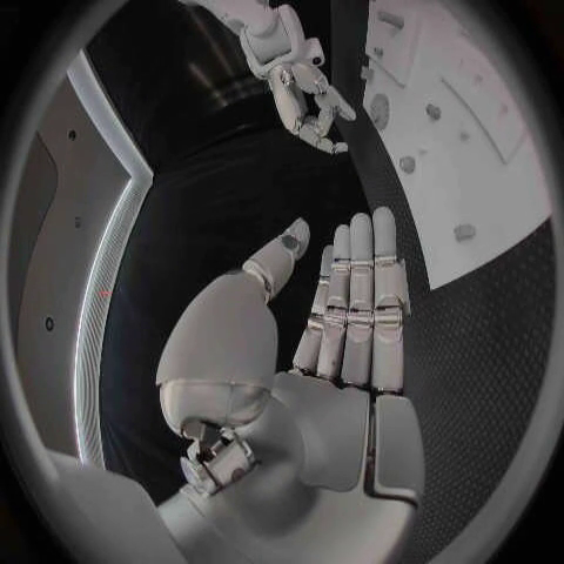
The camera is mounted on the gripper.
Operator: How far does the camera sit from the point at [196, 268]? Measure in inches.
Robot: 29.6
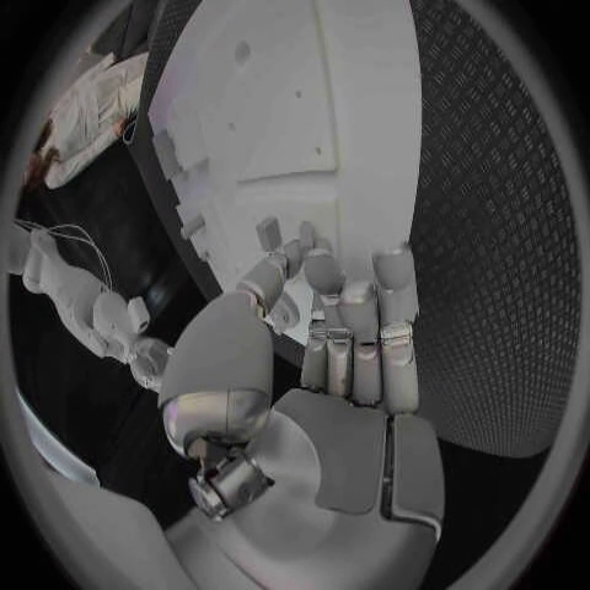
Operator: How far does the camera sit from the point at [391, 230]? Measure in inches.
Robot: 3.9
